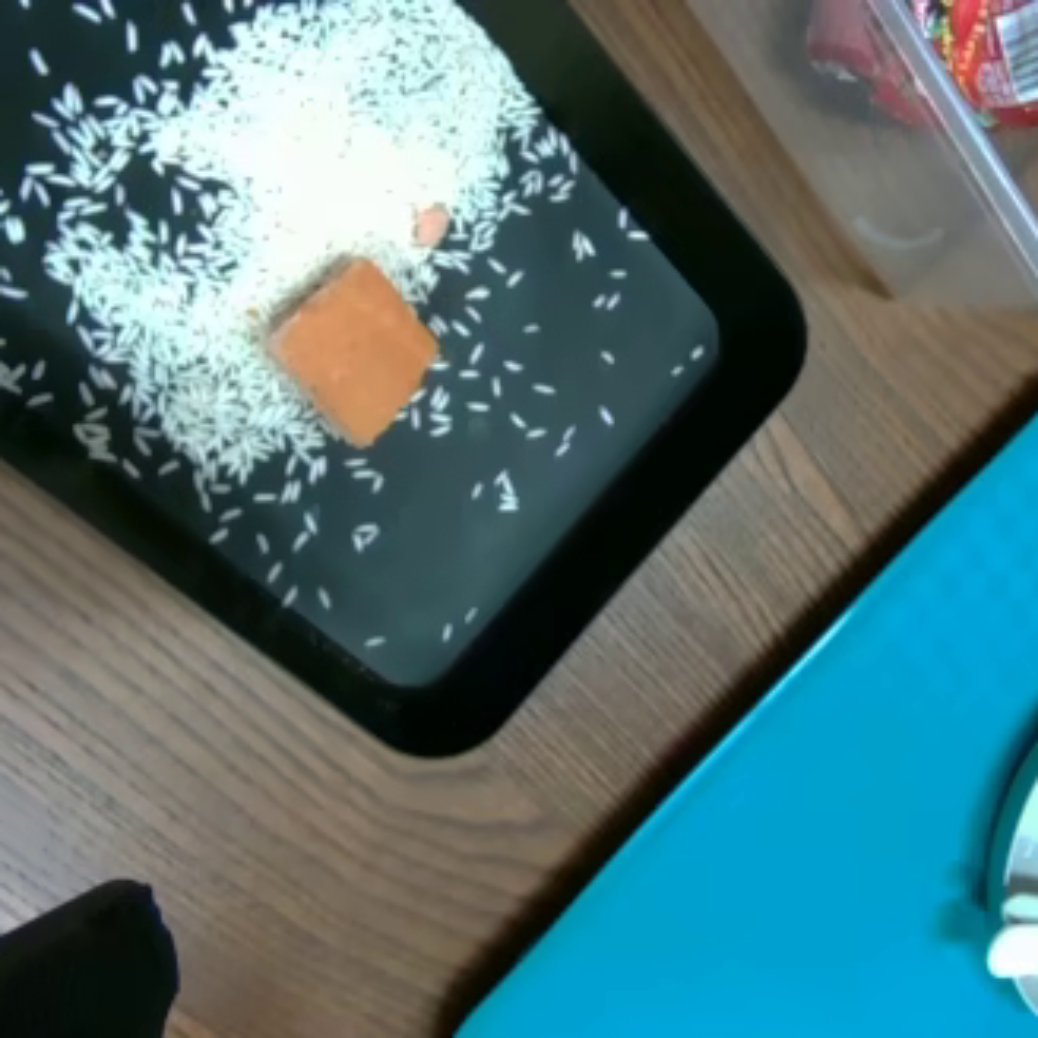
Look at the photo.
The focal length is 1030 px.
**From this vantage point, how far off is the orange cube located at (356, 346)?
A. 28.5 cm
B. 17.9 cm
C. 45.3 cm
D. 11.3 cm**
A. 28.5 cm

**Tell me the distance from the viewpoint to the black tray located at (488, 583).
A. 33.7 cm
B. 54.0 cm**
A. 33.7 cm

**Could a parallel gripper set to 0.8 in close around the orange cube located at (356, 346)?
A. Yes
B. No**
B. No

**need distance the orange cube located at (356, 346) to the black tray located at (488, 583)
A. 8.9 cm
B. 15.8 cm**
A. 8.9 cm

